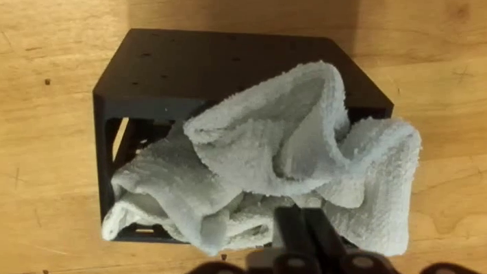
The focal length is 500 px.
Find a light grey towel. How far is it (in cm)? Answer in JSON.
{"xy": [271, 151], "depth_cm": 20.3}
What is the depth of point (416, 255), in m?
0.426
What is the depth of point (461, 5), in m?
0.332
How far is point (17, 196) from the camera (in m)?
0.396
